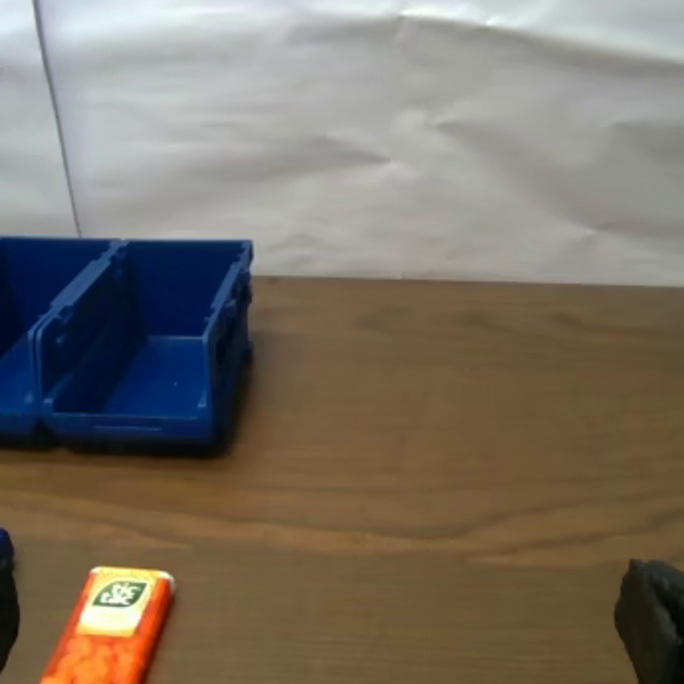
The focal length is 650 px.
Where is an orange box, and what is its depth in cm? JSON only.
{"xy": [92, 683], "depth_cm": 24.5}
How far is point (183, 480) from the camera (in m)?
0.369
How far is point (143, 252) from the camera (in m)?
0.471
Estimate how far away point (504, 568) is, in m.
0.315
